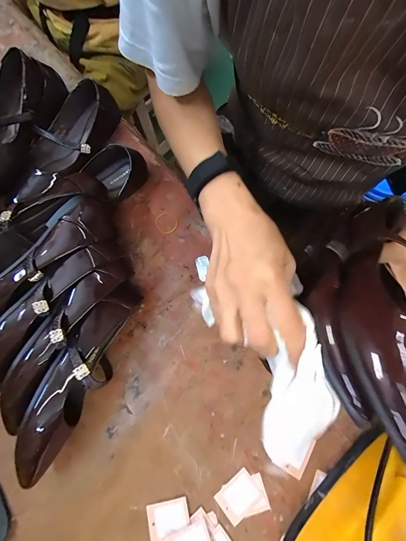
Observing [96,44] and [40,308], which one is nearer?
[40,308]

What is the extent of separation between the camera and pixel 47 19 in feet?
1.982

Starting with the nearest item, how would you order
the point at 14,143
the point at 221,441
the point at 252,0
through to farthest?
the point at 252,0 → the point at 221,441 → the point at 14,143

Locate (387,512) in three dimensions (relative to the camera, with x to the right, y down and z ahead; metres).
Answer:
(0.176, 0.230, 0.254)

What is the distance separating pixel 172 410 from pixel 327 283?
0.264 m

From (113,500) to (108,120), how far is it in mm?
557

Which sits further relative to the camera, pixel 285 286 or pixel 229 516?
pixel 229 516

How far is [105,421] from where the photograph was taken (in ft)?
1.193

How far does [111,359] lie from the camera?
0.381 m

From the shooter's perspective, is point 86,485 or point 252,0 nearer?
point 252,0

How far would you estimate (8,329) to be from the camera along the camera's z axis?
31.6 centimetres

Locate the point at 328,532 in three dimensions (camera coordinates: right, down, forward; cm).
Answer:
(13.1, 27.1, 27.8)

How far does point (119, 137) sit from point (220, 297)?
395 millimetres

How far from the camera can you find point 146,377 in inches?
14.69

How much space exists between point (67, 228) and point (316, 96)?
0.971 feet

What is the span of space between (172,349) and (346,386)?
245mm

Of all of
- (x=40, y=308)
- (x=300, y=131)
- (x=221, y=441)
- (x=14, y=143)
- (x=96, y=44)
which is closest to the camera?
(x=300, y=131)

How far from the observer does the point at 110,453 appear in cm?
35.3

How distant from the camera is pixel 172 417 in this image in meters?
0.357

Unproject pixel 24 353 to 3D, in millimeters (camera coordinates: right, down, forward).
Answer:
(-202, 94, 310)

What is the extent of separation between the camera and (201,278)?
39.8cm

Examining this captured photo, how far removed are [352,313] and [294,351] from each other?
51mm

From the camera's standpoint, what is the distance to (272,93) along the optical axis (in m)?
0.219
